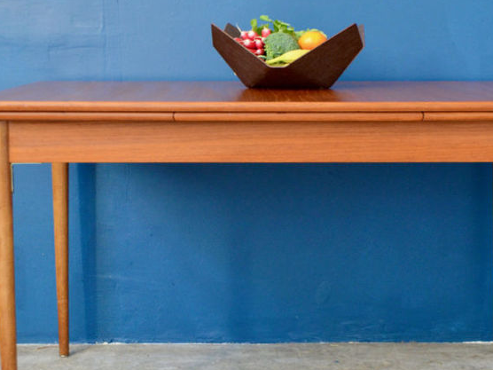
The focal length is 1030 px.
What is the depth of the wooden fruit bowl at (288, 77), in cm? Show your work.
Opposite edges: (212, 45), (364, 45)
Actual size: about 35.5 cm
Size in pixels = 364 - 212 = 152 px
Depth = focal length * actual size / size in pixels = 1030 * 35.5 / 152 = 240.6 cm
